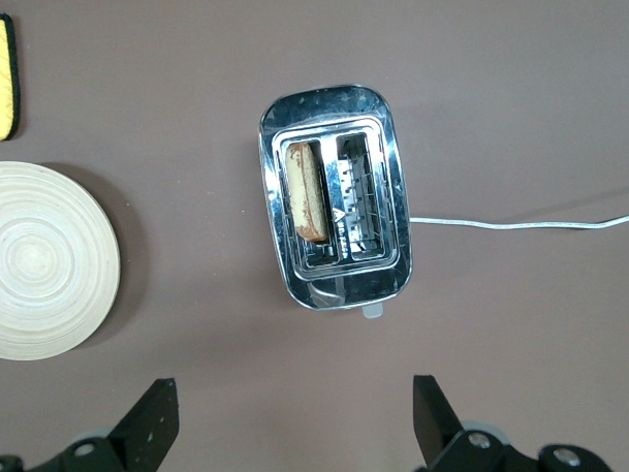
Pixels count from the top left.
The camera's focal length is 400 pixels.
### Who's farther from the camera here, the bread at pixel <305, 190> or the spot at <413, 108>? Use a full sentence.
Looking at the bread at pixel <305, 190> and the spot at <413, 108>, the one further back is the spot at <413, 108>.

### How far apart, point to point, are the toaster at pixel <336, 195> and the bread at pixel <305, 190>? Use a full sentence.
The distance separating the toaster at pixel <336, 195> and the bread at pixel <305, 190> is roughly 35 mm.

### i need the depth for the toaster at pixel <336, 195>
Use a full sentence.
The camera depth at the toaster at pixel <336, 195> is 446 mm.

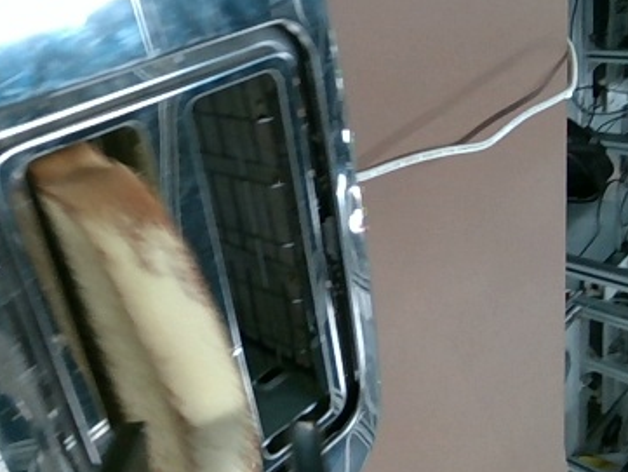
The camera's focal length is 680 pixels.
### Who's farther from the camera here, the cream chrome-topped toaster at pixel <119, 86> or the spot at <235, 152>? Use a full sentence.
Looking at the cream chrome-topped toaster at pixel <119, 86> and the spot at <235, 152>, the one further back is the spot at <235, 152>.

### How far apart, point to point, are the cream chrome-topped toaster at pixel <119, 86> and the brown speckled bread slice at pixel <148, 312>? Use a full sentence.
The distance separating the cream chrome-topped toaster at pixel <119, 86> and the brown speckled bread slice at pixel <148, 312> is roughly 59 mm.

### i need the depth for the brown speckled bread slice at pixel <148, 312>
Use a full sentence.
The camera depth at the brown speckled bread slice at pixel <148, 312> is 157 mm.

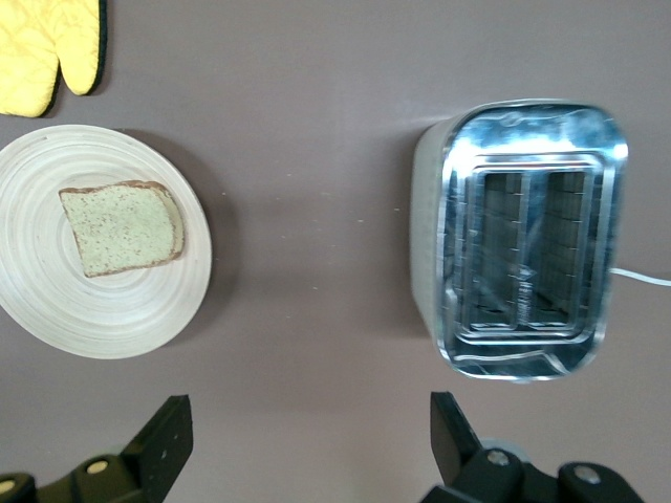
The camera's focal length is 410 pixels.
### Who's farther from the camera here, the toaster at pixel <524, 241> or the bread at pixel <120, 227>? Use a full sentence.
Looking at the toaster at pixel <524, 241> and the bread at pixel <120, 227>, the one further back is the bread.

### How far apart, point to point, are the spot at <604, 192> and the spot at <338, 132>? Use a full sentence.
The distance separating the spot at <604, 192> and the spot at <338, 132> is roughly 296 mm.

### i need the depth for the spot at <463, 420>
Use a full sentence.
The camera depth at the spot at <463, 420> is 126 mm.

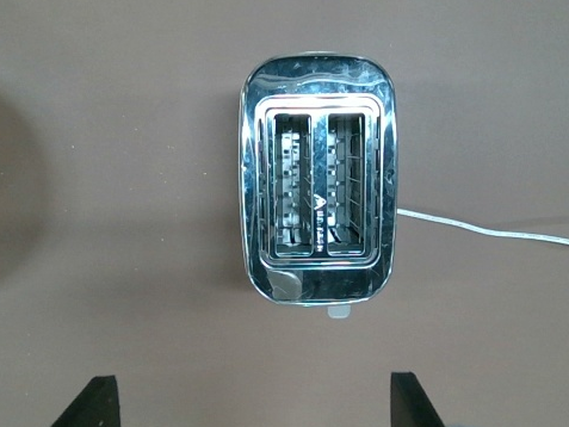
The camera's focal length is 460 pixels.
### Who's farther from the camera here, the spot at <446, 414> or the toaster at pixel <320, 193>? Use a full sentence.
Looking at the spot at <446, 414> and the toaster at pixel <320, 193>, the one further back is the spot at <446, 414>.

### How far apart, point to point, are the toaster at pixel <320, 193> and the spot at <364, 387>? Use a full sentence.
The distance separating the toaster at pixel <320, 193> and the spot at <364, 387> is roughly 359 mm.

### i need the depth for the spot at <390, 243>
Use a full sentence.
The camera depth at the spot at <390, 243> is 466 mm.

